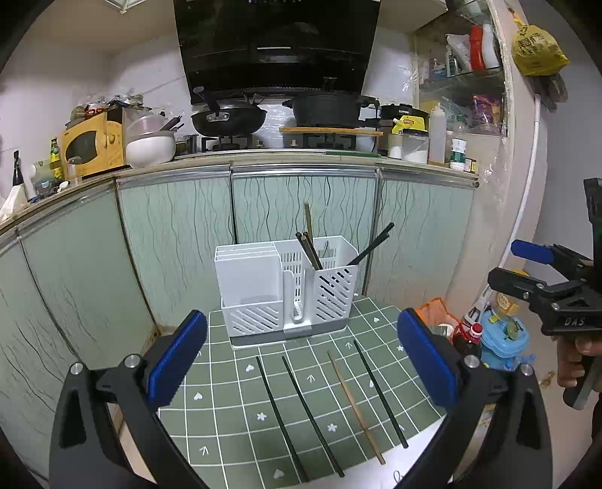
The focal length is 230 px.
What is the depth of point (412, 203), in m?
0.696
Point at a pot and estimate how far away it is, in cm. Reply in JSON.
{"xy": [237, 121], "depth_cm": 75.1}
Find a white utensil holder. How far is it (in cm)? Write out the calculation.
Location: (274, 298)
Edge pixels: (221, 296), (355, 284)
Size in pixels = √((355 − 221)² + (296 − 284)²) = 135 px
Physical size ≈ 23.6 cm
Depth = focal length × physical size ÷ size in pixels = 230 × 23.6 ÷ 135 = 40.2 cm
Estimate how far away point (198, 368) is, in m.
0.351
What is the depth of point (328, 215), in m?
0.716
